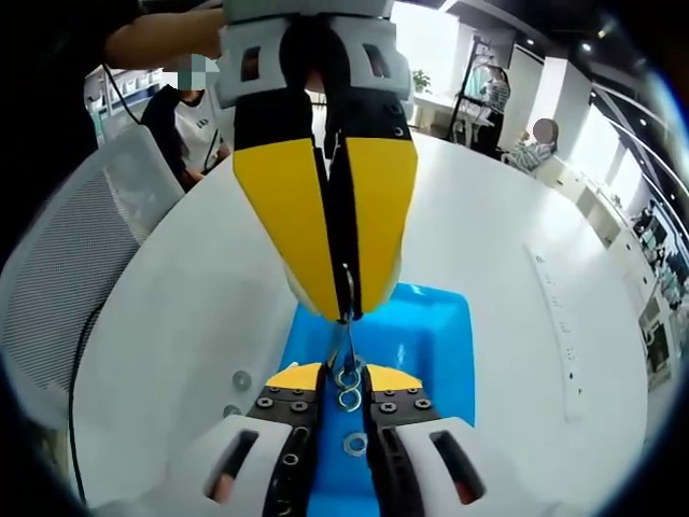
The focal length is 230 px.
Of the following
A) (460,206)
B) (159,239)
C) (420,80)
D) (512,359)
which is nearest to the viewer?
(512,359)

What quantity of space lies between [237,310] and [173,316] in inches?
2.79

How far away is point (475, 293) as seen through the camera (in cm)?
22.6

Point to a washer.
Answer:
[347,378]

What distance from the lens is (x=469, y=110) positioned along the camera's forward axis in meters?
1.418

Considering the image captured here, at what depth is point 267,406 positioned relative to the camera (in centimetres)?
6.8

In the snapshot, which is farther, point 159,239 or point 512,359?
point 159,239

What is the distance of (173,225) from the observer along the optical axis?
24.8cm

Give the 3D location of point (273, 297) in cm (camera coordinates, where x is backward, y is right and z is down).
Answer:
(-20.1, -6.6, 3.1)

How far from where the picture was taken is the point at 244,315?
0.185m

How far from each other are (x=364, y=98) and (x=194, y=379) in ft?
0.697

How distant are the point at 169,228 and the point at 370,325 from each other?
29.0 centimetres

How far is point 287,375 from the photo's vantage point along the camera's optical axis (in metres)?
0.091

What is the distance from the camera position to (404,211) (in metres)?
0.056

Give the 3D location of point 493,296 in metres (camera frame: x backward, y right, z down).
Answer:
(-0.225, 0.173, 0.039)

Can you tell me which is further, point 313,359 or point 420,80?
point 420,80

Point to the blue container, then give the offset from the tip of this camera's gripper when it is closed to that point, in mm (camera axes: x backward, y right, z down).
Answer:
(436, 334), offset (-51, 73, -1)

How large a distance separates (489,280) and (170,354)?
13.82 inches

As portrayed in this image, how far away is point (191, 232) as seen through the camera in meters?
0.244
